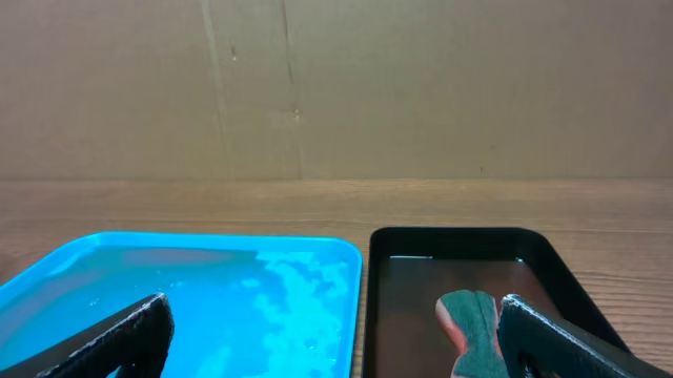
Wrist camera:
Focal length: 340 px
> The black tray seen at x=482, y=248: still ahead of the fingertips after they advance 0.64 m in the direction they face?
No
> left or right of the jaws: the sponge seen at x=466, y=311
Right
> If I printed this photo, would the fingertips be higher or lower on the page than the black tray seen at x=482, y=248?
Lower
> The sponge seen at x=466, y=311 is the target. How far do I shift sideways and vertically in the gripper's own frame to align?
117 mm right; 153 mm down
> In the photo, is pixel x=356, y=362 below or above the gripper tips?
Below
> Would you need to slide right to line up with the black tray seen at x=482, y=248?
Yes
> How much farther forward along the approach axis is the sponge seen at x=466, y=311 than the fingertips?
~157 mm
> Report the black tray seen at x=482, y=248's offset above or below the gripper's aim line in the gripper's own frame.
157 mm down
